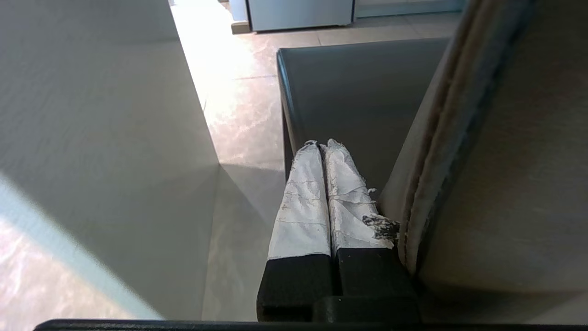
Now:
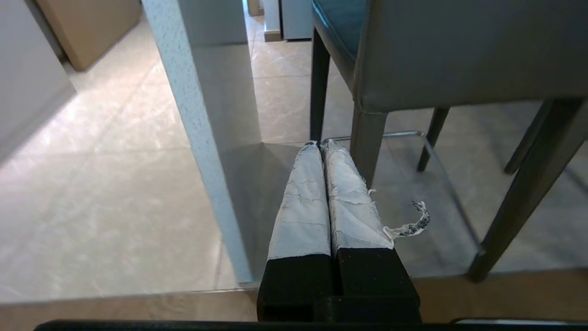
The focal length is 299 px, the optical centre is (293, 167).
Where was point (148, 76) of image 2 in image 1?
hidden
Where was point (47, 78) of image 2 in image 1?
out of view
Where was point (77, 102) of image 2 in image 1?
hidden
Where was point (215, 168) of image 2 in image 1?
[98, 274]
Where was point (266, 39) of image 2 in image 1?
[233, 32]
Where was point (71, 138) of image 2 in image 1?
hidden
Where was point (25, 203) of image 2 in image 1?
out of view
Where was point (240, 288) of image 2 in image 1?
out of view
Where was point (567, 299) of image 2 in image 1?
out of view
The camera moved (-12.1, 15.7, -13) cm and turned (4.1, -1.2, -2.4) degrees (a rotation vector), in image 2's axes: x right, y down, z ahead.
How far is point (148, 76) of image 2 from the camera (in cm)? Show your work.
Match in image 1: hidden, so can't triangulate
Estimated depth ≈ 174.8 cm
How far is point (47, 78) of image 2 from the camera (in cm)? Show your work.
Match in image 1: out of view, so can't triangulate
Estimated depth ≈ 143.6 cm
